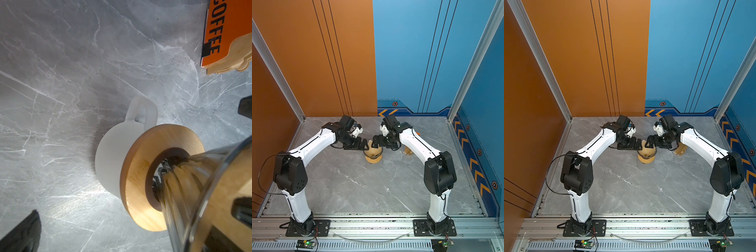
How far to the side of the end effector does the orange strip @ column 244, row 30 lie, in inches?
Right: 7.4 in.

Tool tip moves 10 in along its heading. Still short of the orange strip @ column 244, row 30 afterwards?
No.

